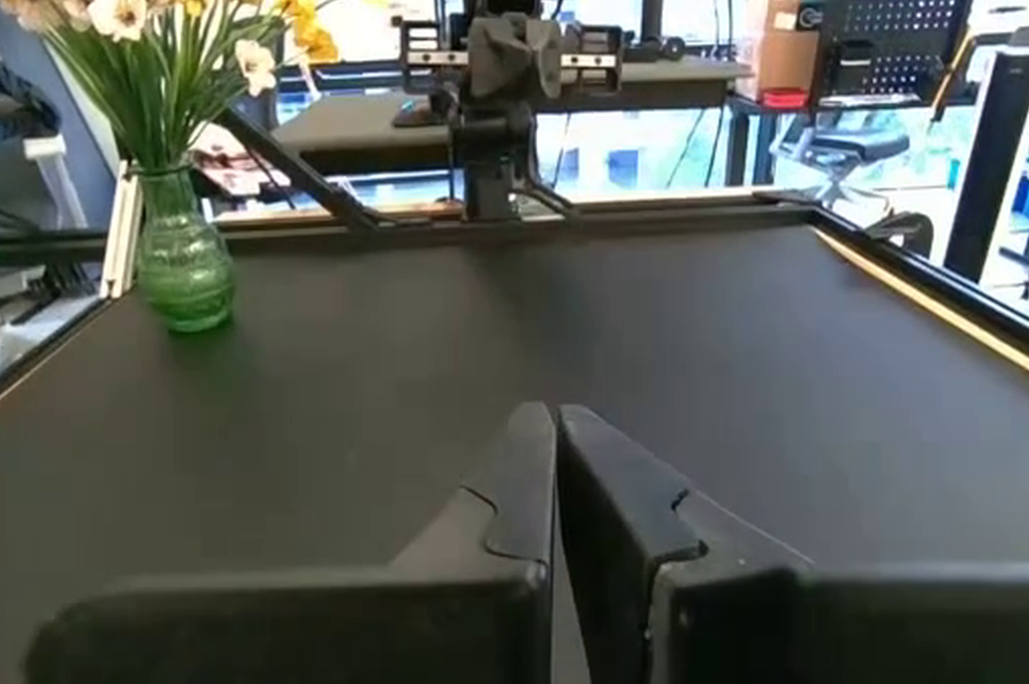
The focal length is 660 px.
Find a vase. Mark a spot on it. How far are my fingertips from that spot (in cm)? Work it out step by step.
Where the fingertips would meet: pixel (569, 432), depth ≈ 10.9 cm
Vase: pixel (183, 260), depth ≈ 52.4 cm
Forward = object depth − fingertip depth = 52.4 − 10.9 = 41.5 cm
Right of the fingertips ≈ -26.8 cm
Down from the fingertips ≈ -6.6 cm
Straight-line distance = √(forward² + right² + down²) = √(41.5² + (-26.8)² + (-6.6)²) = 49.8 cm
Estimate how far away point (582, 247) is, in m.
0.708
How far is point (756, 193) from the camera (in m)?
0.810
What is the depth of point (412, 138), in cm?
103.0
